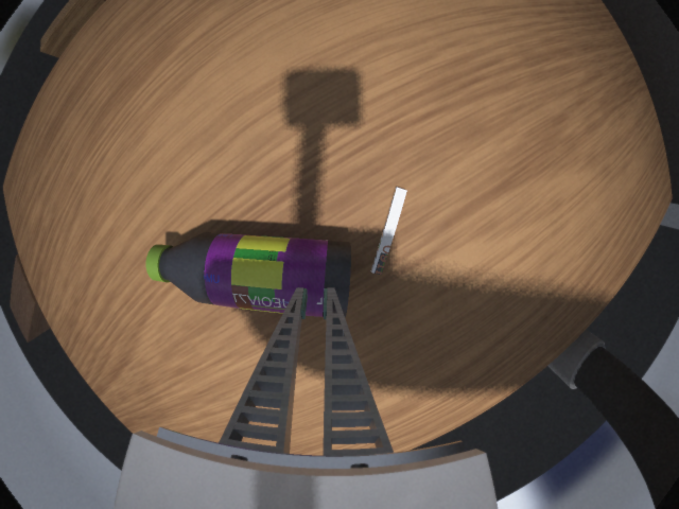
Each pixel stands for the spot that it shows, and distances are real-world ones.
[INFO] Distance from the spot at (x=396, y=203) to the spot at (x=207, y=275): 14.2 cm
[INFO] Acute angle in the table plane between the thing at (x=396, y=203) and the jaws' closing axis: 76 degrees
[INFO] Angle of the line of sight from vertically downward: 14 degrees
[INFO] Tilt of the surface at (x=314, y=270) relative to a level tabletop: 29 degrees
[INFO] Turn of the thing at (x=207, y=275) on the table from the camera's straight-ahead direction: 83 degrees
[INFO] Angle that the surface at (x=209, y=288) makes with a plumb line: 78 degrees
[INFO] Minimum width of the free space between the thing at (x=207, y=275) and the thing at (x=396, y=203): 2.0 cm
